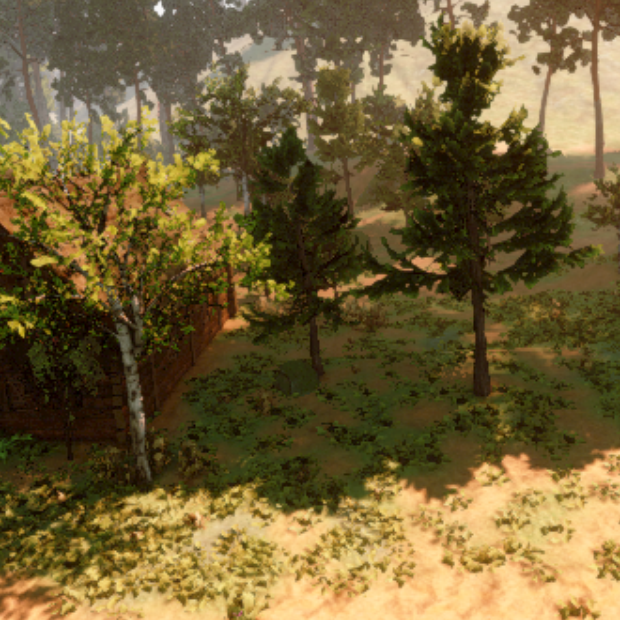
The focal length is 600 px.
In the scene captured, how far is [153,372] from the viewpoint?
20.9 m

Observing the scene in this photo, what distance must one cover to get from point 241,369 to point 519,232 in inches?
488

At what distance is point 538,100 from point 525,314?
55495mm

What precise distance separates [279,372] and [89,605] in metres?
9.96

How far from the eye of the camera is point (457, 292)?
19459mm

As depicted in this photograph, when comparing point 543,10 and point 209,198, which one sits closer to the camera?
point 543,10

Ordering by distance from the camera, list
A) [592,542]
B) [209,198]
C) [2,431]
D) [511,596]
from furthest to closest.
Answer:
[209,198] > [2,431] > [592,542] > [511,596]

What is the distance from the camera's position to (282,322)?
68.6 ft

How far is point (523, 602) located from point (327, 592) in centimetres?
393

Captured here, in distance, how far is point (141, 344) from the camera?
53.0 ft

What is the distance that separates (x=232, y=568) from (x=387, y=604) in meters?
3.55

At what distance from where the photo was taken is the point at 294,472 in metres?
17.5

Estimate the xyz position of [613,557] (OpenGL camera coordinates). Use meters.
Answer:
(6.36, -5.04, -13.45)

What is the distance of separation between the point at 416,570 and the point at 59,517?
9.10 m

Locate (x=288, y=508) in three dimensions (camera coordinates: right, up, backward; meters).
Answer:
(-0.54, -4.87, -16.17)

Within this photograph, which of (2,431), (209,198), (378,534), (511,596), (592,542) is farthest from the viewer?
(209,198)

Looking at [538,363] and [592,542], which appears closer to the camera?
[592,542]

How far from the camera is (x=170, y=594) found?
14.0 m

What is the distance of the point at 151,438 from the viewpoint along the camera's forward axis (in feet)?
59.4

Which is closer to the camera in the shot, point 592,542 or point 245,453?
point 592,542

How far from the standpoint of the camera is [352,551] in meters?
14.7

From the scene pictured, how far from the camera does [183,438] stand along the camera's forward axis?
64.5 feet

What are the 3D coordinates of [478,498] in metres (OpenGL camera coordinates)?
(4.17, -4.53, -15.73)
